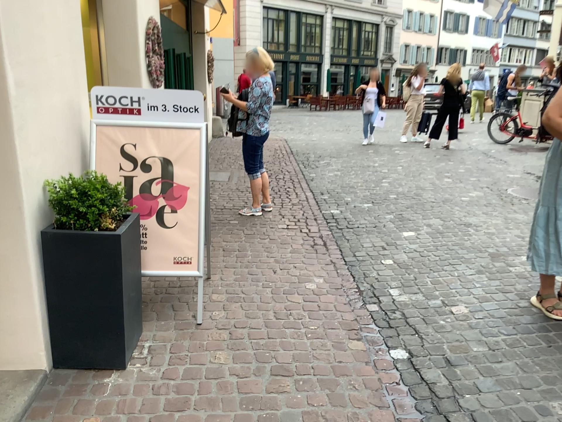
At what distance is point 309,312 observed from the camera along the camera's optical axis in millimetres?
2949

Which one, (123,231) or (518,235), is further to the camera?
(518,235)

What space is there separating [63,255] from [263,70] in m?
3.02

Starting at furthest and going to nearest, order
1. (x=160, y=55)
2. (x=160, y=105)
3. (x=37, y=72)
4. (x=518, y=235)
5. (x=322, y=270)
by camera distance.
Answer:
1. (x=160, y=55)
2. (x=518, y=235)
3. (x=322, y=270)
4. (x=160, y=105)
5. (x=37, y=72)

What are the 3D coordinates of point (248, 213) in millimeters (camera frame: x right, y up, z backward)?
(-299, -21, -4945)

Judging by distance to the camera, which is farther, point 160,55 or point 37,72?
point 160,55

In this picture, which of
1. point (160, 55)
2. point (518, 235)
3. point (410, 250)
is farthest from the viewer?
point (160, 55)

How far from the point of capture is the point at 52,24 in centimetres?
226

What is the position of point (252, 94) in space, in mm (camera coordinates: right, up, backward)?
(-234, 1145, -4590)

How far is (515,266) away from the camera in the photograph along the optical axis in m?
3.57

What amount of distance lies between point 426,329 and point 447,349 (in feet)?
0.72

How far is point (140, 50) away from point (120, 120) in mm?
1798

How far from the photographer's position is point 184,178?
2.72 metres

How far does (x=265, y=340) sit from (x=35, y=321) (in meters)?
1.16

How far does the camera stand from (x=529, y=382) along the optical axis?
2266 millimetres

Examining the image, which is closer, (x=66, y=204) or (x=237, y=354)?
(x=66, y=204)

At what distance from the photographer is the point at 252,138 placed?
4723mm

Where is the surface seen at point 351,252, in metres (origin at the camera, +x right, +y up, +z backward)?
(0.64, -0.35, -3.96)

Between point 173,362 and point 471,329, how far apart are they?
5.58ft

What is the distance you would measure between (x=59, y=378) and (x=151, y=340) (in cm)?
49

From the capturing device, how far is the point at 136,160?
2713 millimetres

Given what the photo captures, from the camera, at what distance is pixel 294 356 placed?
2469 mm

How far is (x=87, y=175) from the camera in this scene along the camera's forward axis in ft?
7.64
